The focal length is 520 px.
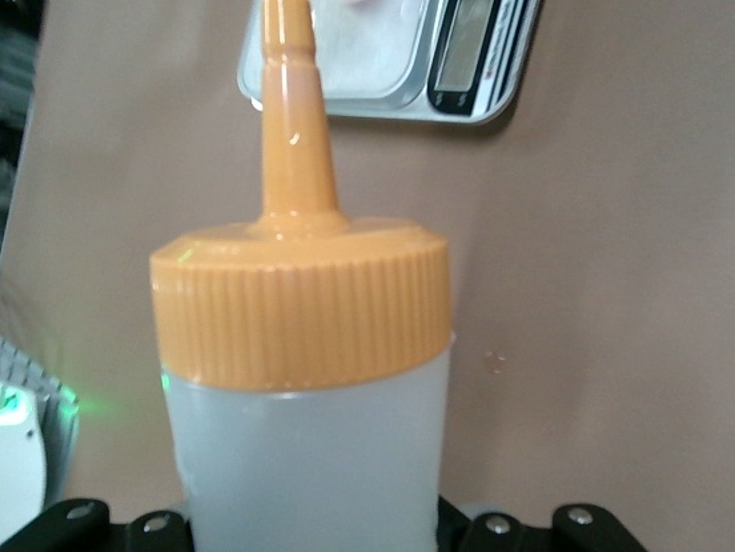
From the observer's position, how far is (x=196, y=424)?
8.1 cm

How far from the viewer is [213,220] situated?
42.6 cm

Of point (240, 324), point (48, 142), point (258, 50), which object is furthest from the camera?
point (48, 142)

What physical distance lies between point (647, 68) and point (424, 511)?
0.782ft

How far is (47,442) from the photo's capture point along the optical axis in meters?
0.547

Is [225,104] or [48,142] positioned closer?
[225,104]

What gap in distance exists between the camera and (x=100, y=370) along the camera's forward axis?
1.643 ft

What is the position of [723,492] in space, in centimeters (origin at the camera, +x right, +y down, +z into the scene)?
(15.0, 9.1, 20.8)

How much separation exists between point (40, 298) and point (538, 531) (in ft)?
2.085

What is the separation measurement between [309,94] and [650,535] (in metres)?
0.240

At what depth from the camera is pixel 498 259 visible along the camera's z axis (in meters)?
0.279

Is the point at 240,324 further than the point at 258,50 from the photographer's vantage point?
No

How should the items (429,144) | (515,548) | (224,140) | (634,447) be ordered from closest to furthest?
(515,548)
(634,447)
(429,144)
(224,140)

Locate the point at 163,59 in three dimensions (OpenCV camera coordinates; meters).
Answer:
(-0.195, -0.206, 0.498)

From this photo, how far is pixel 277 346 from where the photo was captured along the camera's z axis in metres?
0.073

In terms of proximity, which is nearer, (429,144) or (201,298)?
(201,298)

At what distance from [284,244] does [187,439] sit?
38 millimetres

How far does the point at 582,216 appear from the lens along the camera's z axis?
256 millimetres

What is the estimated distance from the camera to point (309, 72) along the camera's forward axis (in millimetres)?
92

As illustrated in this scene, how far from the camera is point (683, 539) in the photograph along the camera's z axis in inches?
8.43

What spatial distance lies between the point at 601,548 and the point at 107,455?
49.3 cm

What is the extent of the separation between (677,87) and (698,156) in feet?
0.117

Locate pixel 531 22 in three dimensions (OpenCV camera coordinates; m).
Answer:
(0.085, -0.131, 0.265)
